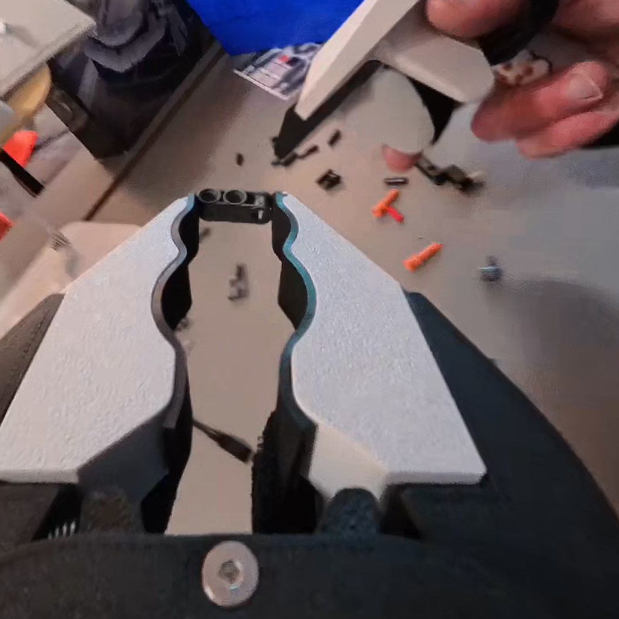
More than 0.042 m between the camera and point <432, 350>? yes
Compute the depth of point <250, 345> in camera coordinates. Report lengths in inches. 12.6
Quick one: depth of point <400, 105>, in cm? 21.3
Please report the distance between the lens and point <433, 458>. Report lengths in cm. 7.1
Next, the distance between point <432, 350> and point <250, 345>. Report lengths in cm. 24.2
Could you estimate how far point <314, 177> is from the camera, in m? 0.389
